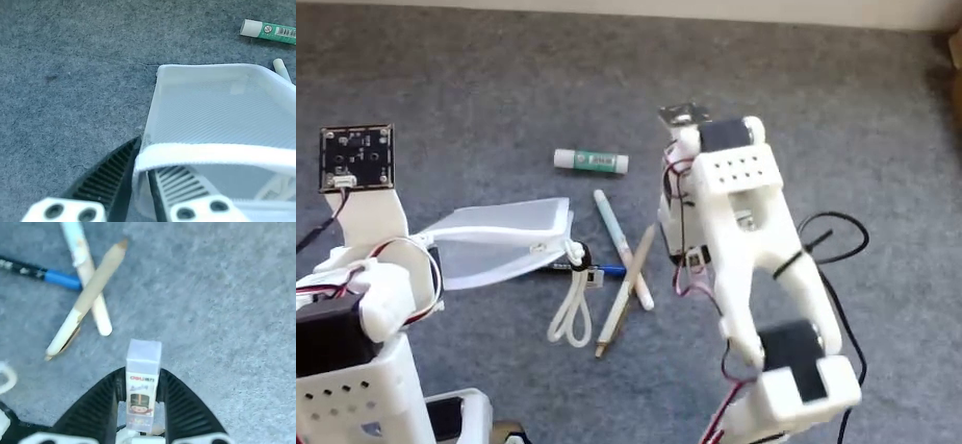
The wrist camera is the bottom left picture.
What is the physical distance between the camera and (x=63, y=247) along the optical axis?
16.4cm

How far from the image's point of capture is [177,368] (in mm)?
215

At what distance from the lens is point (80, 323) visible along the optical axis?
0.639ft

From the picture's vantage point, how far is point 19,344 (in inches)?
8.37

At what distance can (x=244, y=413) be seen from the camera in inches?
9.41

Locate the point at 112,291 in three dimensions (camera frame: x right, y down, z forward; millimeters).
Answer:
(-30, -35, 179)

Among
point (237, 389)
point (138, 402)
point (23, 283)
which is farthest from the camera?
point (237, 389)

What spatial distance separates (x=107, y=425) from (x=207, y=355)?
141 mm

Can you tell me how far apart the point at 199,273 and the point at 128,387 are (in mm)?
106

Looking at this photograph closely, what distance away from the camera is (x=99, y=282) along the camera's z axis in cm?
16.4

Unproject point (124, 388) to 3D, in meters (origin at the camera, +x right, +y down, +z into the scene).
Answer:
(-0.013, 0.030, 0.115)

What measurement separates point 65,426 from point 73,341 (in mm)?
135

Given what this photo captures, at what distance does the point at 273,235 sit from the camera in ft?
0.492

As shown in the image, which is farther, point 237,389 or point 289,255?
point 237,389

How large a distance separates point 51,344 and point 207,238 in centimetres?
16.2

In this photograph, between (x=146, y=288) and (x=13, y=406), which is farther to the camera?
(x=13, y=406)

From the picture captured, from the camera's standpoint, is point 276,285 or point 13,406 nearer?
point 276,285

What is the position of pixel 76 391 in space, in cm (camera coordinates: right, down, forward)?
(-7.9, 6.5, 23.9)

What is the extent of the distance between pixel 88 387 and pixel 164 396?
0.146 metres

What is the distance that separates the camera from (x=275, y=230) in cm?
14.8

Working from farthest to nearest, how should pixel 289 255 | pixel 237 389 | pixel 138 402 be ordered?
pixel 237 389
pixel 289 255
pixel 138 402

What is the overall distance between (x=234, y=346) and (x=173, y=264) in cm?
9.5

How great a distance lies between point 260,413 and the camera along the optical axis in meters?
0.237
